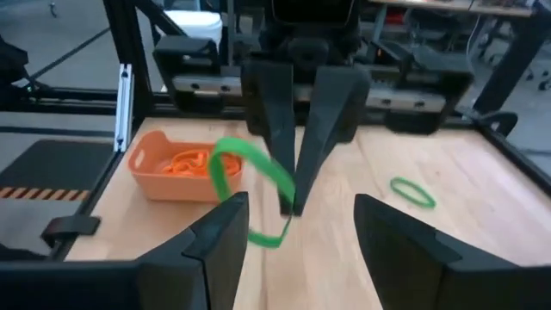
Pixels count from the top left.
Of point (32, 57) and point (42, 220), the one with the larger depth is point (32, 57).
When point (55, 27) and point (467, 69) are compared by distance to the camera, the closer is point (467, 69).
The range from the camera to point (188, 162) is 0.42 m.
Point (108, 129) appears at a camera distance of 1.86 m.
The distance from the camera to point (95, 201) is 0.38 m.
